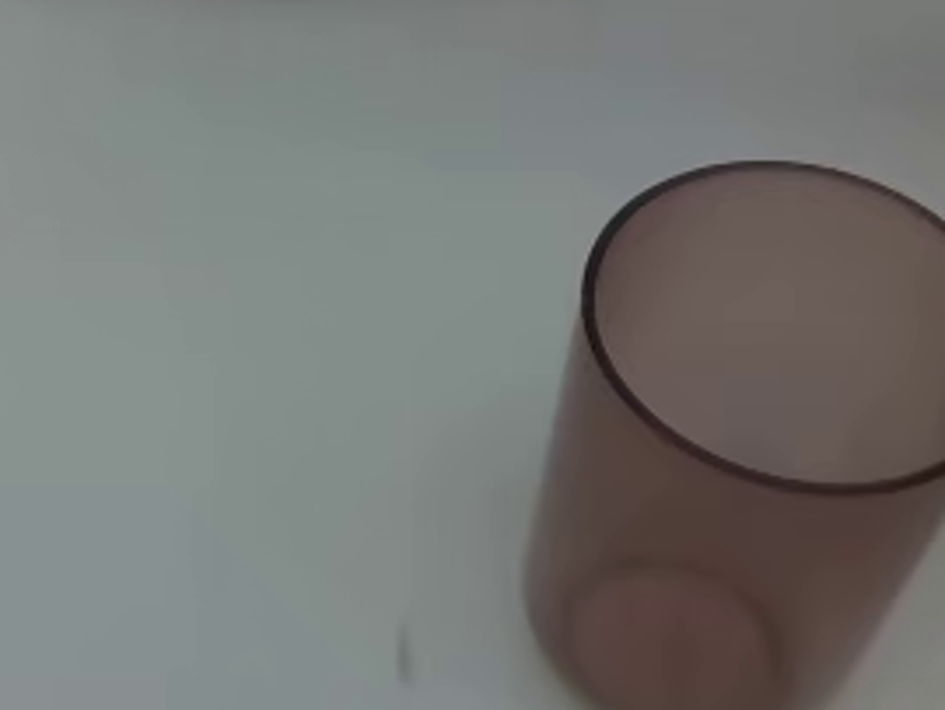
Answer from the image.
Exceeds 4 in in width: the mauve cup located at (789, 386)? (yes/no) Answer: no
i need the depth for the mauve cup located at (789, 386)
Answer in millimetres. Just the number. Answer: 377
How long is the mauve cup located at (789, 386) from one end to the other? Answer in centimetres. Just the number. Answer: 10.5
